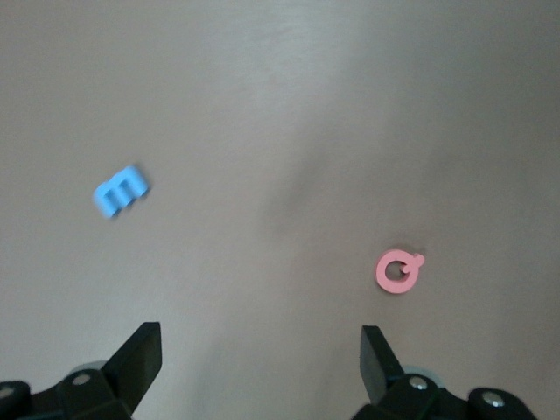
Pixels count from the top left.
Suppose the image is rotated so its left edge becomes the top edge. Would the light blue letter at (121, 191) be above or below the pink letter at (399, 269)?
Above.
Sliding the camera sideways to centre the pink letter at (399, 269), which way should it move, right or left?
Right.
Discarding the one that sits lower in the picture, which of the pink letter at (399, 269) or the light blue letter at (121, 191) is kept?
The light blue letter.
